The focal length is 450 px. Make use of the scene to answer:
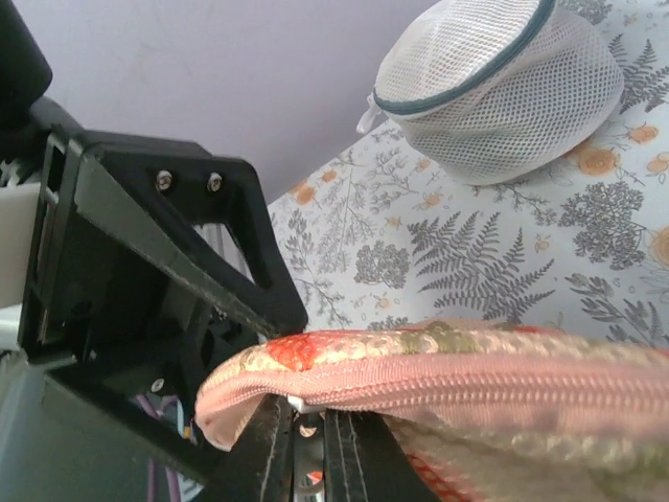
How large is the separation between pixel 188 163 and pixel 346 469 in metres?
0.12

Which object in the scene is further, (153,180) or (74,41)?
(74,41)

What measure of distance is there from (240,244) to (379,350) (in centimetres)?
9.5

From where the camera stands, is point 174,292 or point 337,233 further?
point 337,233

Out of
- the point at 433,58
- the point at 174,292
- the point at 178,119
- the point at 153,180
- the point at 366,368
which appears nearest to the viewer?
the point at 366,368

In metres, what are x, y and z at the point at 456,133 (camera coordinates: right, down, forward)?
(0.102, -0.099, 0.385)

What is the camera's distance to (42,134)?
187mm

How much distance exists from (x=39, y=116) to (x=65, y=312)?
96 mm

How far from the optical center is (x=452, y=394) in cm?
7.3

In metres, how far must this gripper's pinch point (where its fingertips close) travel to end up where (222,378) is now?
0.03

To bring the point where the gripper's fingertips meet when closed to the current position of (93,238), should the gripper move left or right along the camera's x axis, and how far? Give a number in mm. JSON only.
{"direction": "left", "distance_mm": 79}

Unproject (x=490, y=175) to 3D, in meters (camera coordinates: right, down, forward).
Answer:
(0.139, -0.068, 0.410)

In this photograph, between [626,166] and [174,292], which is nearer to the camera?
[174,292]

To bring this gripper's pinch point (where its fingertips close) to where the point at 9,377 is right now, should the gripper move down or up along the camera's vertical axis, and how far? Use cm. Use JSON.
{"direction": "down", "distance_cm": 18.5}

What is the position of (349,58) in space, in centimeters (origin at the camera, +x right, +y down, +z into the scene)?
(1.9, -25.1, 58.7)

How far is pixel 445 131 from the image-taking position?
38.6 centimetres

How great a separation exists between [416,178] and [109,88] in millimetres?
385

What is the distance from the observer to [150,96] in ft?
1.81

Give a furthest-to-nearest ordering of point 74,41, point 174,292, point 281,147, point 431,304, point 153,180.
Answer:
point 281,147 → point 74,41 → point 431,304 → point 174,292 → point 153,180

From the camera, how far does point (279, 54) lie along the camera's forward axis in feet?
1.84

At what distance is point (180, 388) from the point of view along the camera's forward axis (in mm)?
189

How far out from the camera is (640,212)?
0.35 m

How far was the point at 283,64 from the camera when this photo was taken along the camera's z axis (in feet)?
1.87

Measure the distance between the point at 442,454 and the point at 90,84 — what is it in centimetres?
59.3

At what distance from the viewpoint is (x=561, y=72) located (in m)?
0.36

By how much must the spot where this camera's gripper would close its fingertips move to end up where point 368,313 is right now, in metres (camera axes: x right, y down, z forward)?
(0.035, 0.024, 0.333)

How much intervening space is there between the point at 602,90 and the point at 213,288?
1.221 feet
